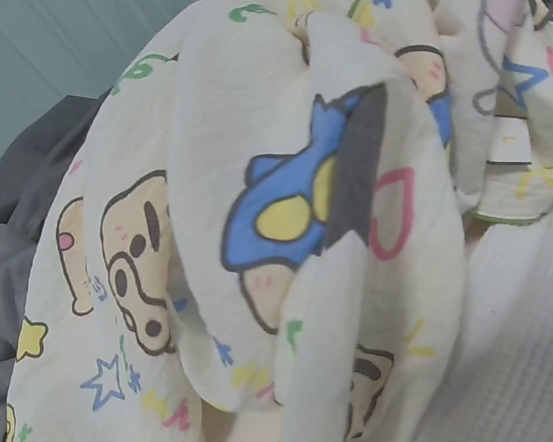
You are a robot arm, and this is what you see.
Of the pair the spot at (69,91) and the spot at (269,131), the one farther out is the spot at (69,91).
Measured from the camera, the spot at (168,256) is 8.9 cm away.
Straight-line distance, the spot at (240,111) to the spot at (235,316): 5.0 cm.
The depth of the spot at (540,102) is 7.9 cm.
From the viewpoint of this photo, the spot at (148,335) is 8.9 cm away.
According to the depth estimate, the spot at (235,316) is 7.4 cm from the camera.
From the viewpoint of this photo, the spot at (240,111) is 8.7 cm away.
